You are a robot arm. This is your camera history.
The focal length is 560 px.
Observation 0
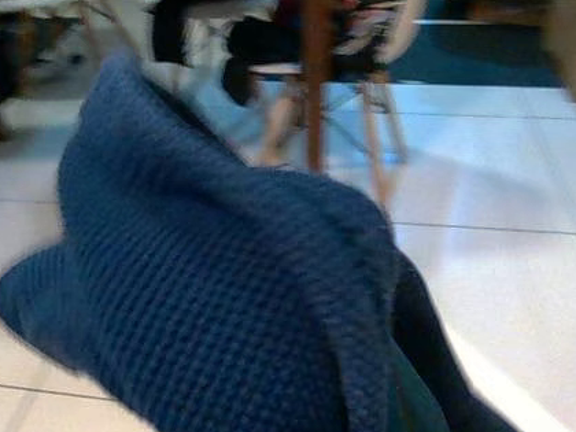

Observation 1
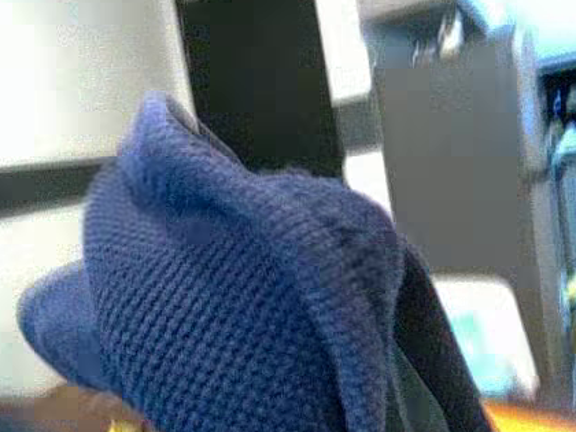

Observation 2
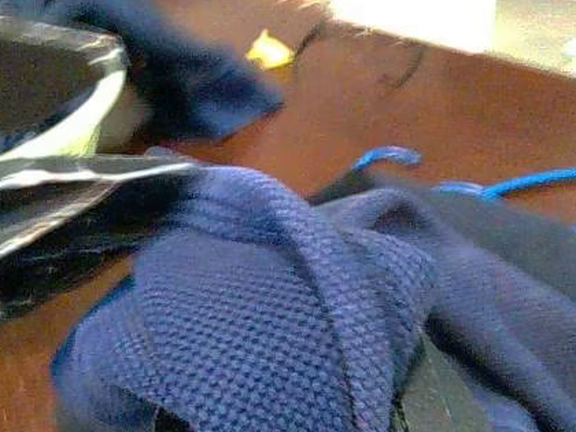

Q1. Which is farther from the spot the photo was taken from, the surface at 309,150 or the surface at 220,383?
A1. surface at 309,150

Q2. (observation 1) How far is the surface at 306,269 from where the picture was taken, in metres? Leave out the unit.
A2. 0.062

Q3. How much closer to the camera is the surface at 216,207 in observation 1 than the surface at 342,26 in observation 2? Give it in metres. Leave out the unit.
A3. 0.525

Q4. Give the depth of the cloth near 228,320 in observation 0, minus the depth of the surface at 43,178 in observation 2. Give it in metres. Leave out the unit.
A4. -0.021

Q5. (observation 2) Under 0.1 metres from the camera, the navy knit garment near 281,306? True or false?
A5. true

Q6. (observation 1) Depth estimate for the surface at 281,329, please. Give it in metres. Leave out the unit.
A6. 0.061

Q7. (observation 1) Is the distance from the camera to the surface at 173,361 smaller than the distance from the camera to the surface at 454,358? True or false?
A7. true

